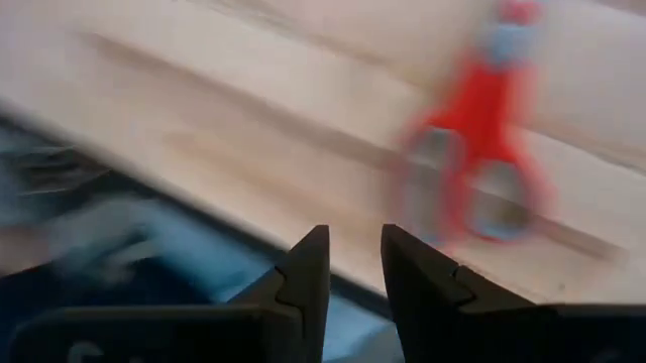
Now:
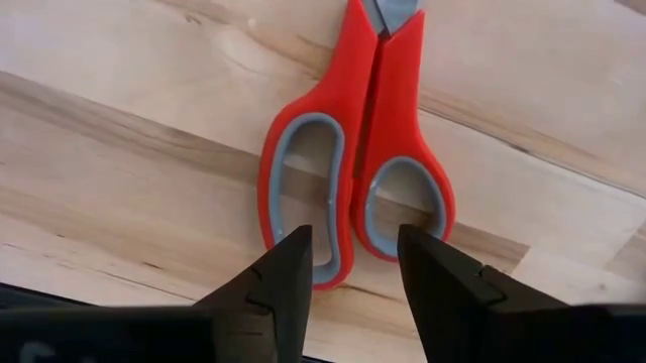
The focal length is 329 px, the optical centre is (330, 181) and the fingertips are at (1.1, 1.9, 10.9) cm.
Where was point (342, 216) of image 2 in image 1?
[450, 206]
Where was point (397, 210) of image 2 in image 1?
[501, 204]
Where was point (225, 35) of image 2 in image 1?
[373, 72]
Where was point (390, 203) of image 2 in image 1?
[496, 198]
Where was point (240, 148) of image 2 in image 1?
[383, 147]
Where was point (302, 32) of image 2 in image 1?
[430, 70]
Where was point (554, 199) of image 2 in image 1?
out of view
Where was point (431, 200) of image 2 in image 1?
[526, 198]
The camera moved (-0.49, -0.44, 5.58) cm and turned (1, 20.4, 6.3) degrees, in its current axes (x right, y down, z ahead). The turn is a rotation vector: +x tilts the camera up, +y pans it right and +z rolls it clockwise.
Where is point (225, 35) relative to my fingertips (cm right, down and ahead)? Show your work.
In image 1: (373, 72)
Lens distortion: small
With the camera's turn undone = (373, 72) rotated by (-1, -20.4, -6.3) degrees = (242, 78)
Disparity in y = 78 - 35 = 43 px
Pixels from centre = 78 - 181 = -103 px
Depth = (focal length * move down - pixels from centre * move ahead) / disparity = (329 * (-0.44) - (-103) * 5.58) / 43 = (-144.76 - (-574.74)) / 43 = 429.98 / 43 = 10.0 cm
Right of the camera = (x - centre x) * depth / focal length = (225 - 330) * 10.0 / 329 = -3.2 cm
Down from the camera = (y - centre y) * depth / focal length = (35 - 181) * 10.0 / 329 = -4.4 cm
Offset = (right, down, depth) - fingertips = (-3.2, -4.4, 10.0) - (1.1, 1.9, 10.9) = (-4.3, -6.3, -0.9) cm
Is that point where the fingertips would close? no
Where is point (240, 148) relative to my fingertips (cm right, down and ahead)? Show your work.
In image 1: (383, 147)
Lens distortion: small
With the camera's turn undone = (383, 147) rotated by (-1, -20.4, -6.3) degrees = (261, 153)
Disparity in x = 261 - 240 = 21 px
Pixels from centre = 261 - 330 = -69 px
Depth = (focal length * move right - pixels from centre * move ahead) / disparity = (329 * (-0.49) - (-69) * 5.58) / 21 = (-161.21 - (-385.02)) / 21 = 223.81 / 21 = 10.7 cm
Right of the camera = (x - centre x) * depth / focal length = (240 - 330) * 10.7 / 329 = -2.9 cm
Down from the camera = (y - centre y) * depth / focal length = (148 - 181) * 10.7 / 329 = -1.1 cm
Offset = (right, down, depth) - fingertips = (-2.9, -1.1, 10.7) - (1.1, 1.9, 10.9) = (-4.0, -3.0, -0.2) cm
Is that point where the fingertips would close? no
